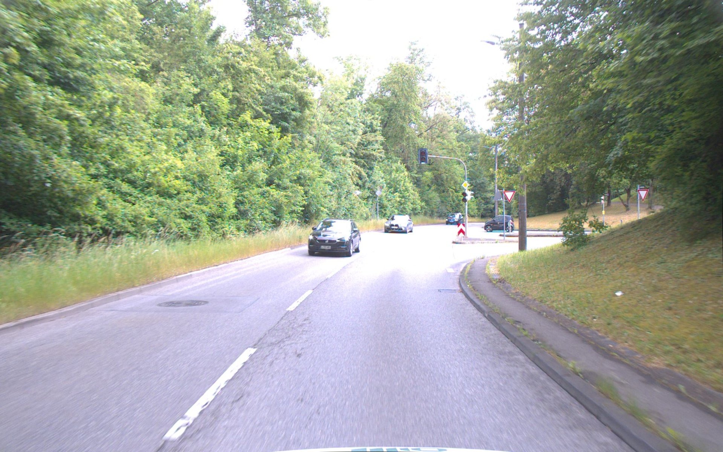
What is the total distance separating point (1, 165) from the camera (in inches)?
473

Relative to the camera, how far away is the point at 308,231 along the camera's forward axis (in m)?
32.3

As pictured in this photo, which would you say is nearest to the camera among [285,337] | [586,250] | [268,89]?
[285,337]

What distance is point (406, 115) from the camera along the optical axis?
241 ft

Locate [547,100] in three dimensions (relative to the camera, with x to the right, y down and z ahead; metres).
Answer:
(4.83, -3.12, 16.29)

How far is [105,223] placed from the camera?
49.6 ft

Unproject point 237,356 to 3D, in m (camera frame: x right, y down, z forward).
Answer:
(-1.47, 1.45, 6.89)

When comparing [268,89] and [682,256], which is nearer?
[682,256]

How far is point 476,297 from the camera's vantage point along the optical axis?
1209 cm

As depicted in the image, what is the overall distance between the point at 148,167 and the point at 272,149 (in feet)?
35.8

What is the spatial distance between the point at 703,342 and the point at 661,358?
45cm

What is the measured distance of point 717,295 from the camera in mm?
7738

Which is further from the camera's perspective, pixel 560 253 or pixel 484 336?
pixel 560 253

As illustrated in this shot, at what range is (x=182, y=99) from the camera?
23.1 m

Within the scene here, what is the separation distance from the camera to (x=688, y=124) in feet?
35.4

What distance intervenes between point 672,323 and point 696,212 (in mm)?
5714

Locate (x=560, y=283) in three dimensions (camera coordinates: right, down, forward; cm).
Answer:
(378, 115, 1192)

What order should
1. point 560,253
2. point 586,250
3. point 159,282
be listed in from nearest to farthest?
1. point 159,282
2. point 586,250
3. point 560,253

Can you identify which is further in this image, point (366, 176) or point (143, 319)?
point (366, 176)

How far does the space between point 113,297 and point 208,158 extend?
8.67m

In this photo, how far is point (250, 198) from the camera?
2482 centimetres

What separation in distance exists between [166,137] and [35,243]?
24.0 ft

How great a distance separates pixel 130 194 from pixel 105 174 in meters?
0.82
